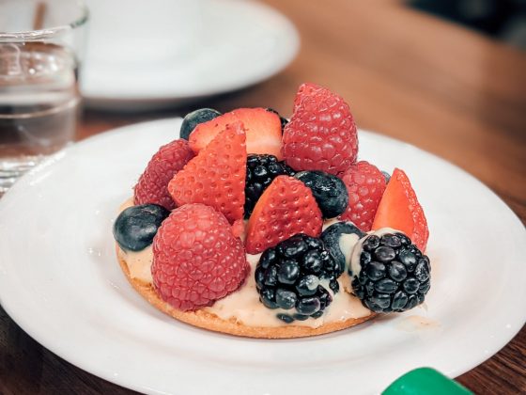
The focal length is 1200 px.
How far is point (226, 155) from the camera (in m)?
0.328
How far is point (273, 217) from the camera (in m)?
0.327
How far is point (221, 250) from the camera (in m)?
0.317
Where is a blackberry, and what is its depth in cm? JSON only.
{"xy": [297, 277], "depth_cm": 31.2}
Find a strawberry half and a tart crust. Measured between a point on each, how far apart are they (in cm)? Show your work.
Strawberry half: pixel (216, 175), depth: about 32.9 cm
Tart crust: pixel (231, 324), depth: about 32.0 cm
Difference in the image plane: about 4.0 cm
Depth difference = 32.9 - 32.0 = 0.9 cm
Total distance = sqrt(difference in the image plane^2 + depth difference^2) = sqrt(4.0^2 + 0.9^2) = 4.1 cm
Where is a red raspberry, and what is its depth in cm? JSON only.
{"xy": [196, 258], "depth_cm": 31.5}
